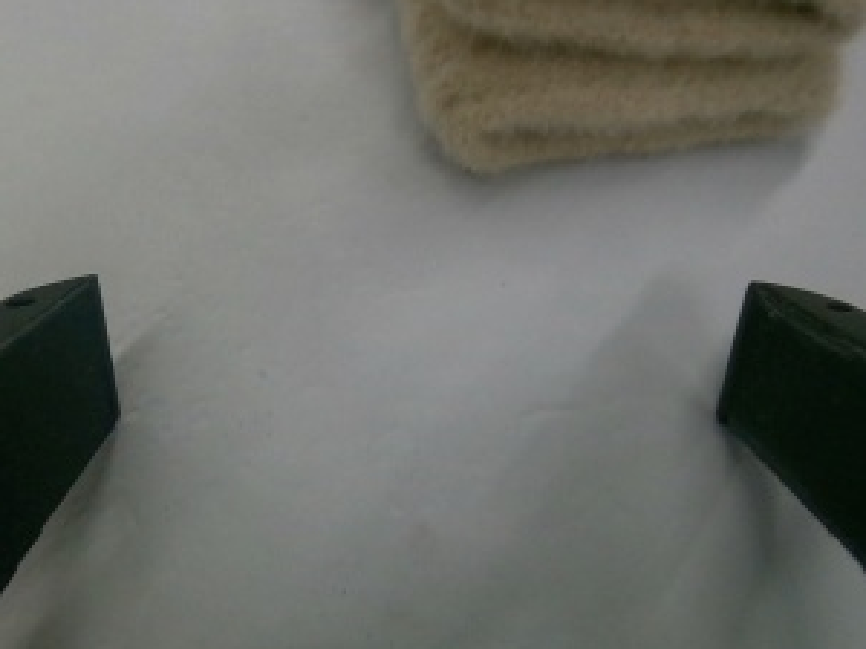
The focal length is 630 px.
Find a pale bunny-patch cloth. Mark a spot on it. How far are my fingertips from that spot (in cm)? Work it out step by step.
Where the fingertips would meet: at (434, 328), depth ≈ 11.2 cm
Pale bunny-patch cloth: at (578, 64), depth ≈ 10.3 cm
Forward = object depth - fingertip depth = 10.3 - 11.2 = -0.9 cm
Right of the fingertips ≈ 2.3 cm
Down from the fingertips ≈ -4.4 cm
Straight-line distance = sqrt(forward^2 + right^2 + down^2) = sqrt((-0.9)^2 + 2.3^2 + (-4.4)^2) = 5.0 cm
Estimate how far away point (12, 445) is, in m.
0.066
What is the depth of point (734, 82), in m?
0.106
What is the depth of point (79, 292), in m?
0.077
